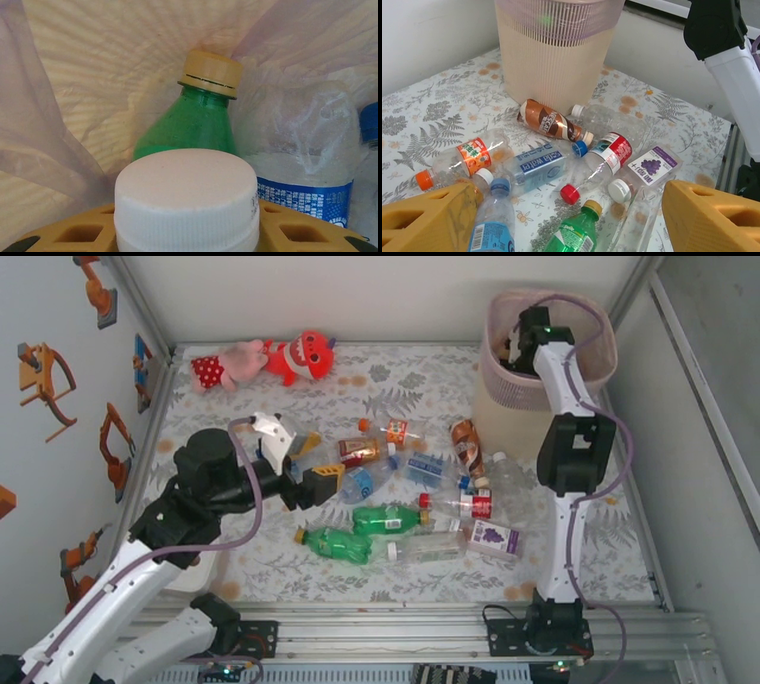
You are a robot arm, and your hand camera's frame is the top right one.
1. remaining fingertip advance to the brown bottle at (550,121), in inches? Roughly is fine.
15 inches
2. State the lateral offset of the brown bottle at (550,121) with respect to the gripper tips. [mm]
left by 33 millimeters
